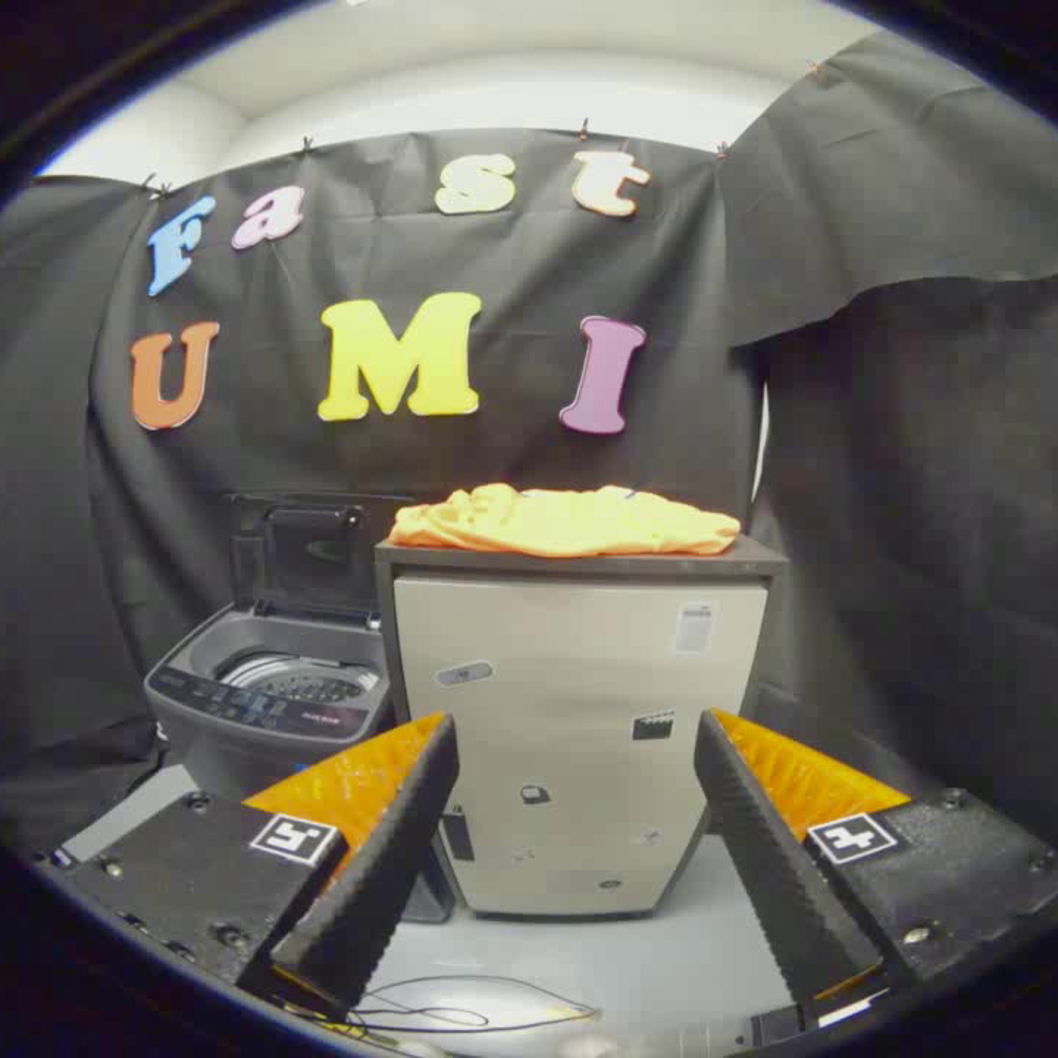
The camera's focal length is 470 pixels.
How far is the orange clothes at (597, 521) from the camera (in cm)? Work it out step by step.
Real span ≈ 36.4 cm
Opposite edges: (396, 519), (740, 524)
Span in the image = √((740 − 396)² + (524 − 519)²) = 344 px
Distance from the camera = focal length × real span ÷ span in the image = 470 × 36.4 ÷ 344 = 49.7 cm
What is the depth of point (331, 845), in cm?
6.4
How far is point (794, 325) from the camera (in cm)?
69.1
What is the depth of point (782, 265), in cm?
69.1
